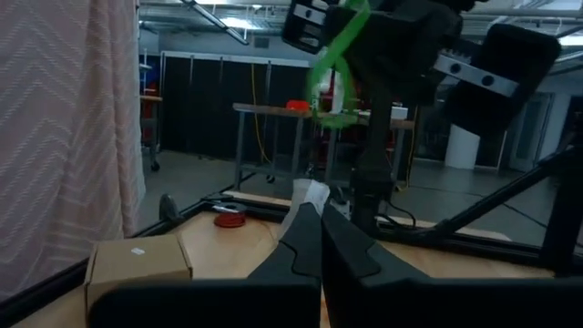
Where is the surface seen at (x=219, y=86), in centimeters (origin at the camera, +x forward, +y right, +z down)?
(473.8, -118.2, -129.5)

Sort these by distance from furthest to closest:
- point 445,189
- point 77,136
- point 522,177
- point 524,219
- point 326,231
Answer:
point 445,189
point 524,219
point 77,136
point 522,177
point 326,231

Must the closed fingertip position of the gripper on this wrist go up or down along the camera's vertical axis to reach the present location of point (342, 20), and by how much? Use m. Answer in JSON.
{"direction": "up", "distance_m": 0.094}

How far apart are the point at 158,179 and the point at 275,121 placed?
1.589 metres

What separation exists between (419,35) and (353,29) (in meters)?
0.061

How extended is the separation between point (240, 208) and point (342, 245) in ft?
1.881

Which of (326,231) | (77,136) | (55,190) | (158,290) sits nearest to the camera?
(158,290)

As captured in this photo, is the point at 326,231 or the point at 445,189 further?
the point at 445,189

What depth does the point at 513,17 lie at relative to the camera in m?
3.689

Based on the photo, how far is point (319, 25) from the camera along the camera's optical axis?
0.247 metres

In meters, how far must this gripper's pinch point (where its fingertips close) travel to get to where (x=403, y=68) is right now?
0.131

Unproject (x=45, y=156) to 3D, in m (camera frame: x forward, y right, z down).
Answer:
(0.915, -0.780, -0.032)

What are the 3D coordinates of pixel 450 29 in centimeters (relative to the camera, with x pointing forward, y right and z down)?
(18.3, 9.8, -8.6)

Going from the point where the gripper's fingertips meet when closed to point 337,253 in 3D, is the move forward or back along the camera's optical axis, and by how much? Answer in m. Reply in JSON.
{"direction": "back", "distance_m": 0.035}

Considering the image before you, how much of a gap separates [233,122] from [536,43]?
185.80 inches

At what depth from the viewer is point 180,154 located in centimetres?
513.0

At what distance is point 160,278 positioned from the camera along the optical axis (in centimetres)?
32.6

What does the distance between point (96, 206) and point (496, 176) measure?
561.6cm

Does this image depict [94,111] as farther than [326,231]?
Yes

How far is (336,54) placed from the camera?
158 millimetres

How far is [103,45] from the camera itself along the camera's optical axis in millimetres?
1068

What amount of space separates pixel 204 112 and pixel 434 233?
4.664m

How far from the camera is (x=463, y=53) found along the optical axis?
7.59 inches

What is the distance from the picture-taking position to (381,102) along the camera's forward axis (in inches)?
23.10

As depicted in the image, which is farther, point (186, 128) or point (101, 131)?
point (186, 128)

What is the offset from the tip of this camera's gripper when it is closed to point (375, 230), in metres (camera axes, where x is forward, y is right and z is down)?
(0.506, 0.162, 0.116)

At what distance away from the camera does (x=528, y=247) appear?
0.601 m
